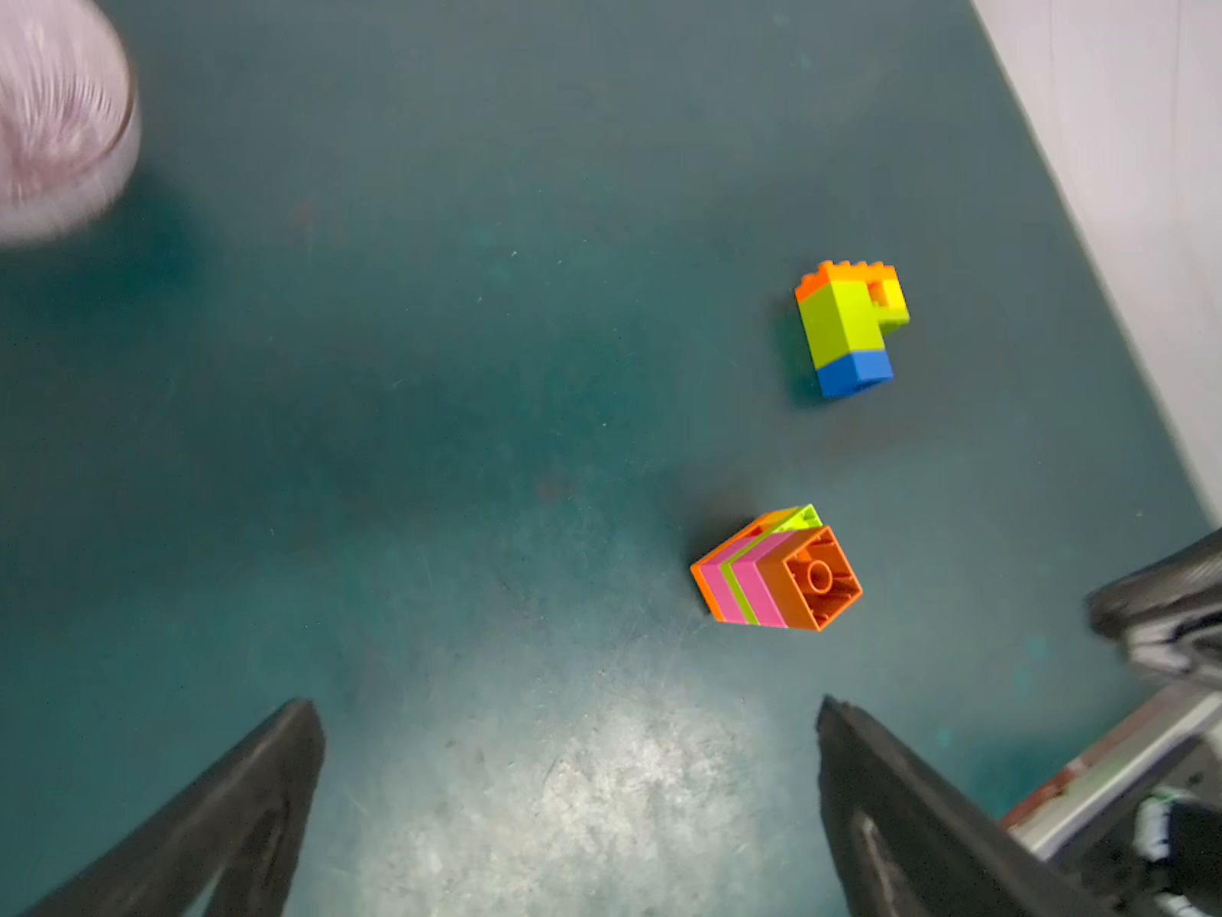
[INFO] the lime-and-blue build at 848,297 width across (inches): 2.9
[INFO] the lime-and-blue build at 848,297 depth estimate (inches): 13.2
